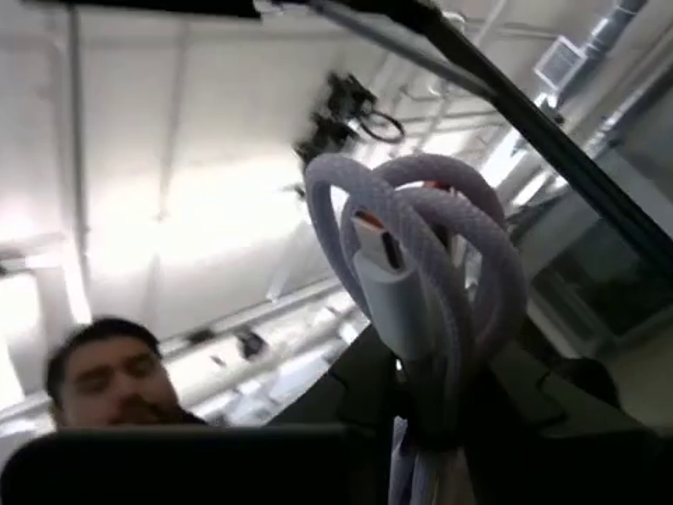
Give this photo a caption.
A bundled braided cable seen from below against a bright industrial ceiling.
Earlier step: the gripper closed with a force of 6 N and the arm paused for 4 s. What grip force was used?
The gripper closed with a force of 6 N.
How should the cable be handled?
Grip the bundle gently and avoid bending it sharply near the connector.
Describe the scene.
A looped, pale lavender braided cable with a white connector is held up close to the camera. Behind it, a man with dark hair and a beard is visible at the lower left. Above is a bright white ceiling with lights, pipes and some dark equipment.
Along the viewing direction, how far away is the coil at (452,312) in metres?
0.07 m
